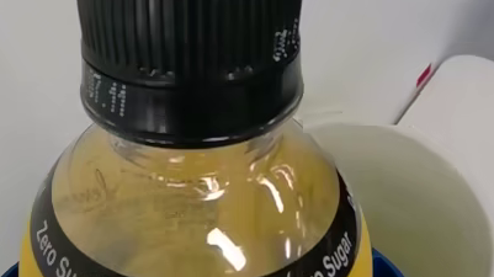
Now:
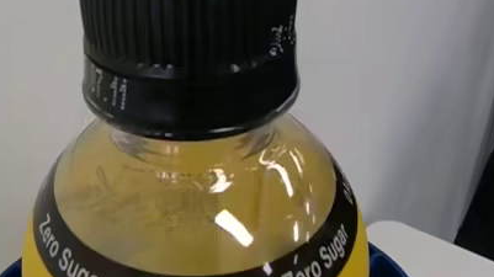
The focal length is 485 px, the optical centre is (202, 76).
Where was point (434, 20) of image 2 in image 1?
out of view
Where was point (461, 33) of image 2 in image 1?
out of view
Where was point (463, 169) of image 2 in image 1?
out of view
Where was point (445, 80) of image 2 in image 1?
out of view
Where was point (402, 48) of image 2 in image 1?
out of view
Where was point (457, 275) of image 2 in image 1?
out of view
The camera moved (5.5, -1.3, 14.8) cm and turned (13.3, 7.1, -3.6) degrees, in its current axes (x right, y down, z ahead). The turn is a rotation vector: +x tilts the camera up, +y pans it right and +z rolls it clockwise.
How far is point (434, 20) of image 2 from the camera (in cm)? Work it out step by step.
Same point in image 1: out of view, so can't triangulate
Depth ~ 49.7 cm
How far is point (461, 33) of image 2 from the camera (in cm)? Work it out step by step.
Same point in image 1: out of view, so can't triangulate
Depth ~ 55.7 cm
